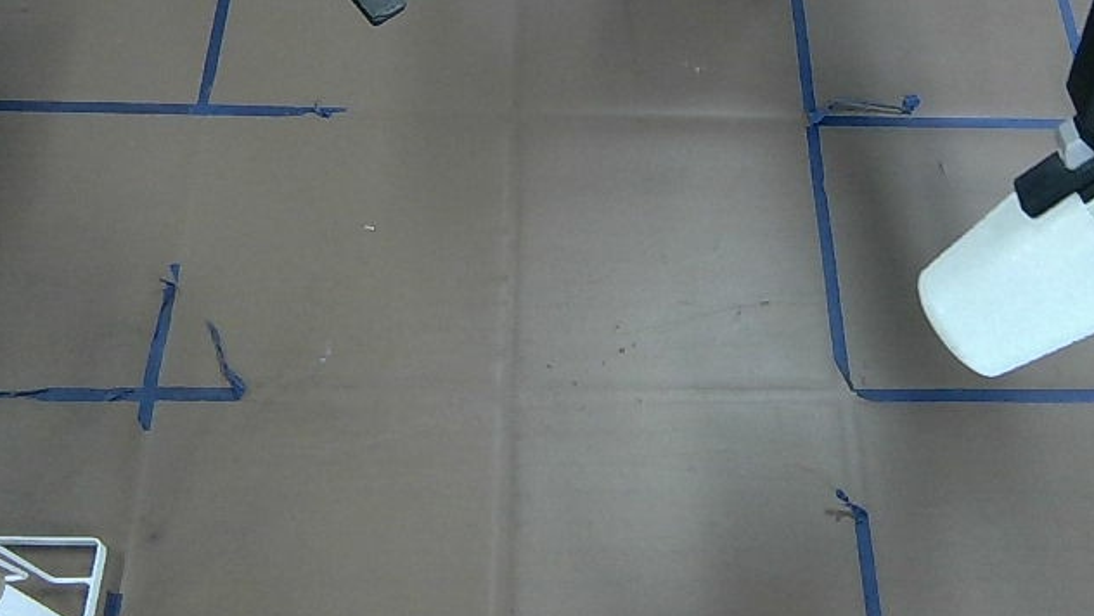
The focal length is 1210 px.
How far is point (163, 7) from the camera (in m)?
1.012
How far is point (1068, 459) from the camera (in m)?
0.848
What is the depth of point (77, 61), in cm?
97.8
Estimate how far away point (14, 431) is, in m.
0.824
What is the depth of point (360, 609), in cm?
77.4
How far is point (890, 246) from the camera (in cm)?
93.4
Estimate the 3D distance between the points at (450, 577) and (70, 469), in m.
0.268
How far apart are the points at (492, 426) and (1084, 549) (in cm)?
41.4
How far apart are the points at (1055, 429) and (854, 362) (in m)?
0.148
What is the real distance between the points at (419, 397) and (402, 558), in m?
0.112
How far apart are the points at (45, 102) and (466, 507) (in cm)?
47.3
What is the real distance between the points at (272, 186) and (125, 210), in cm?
10.9
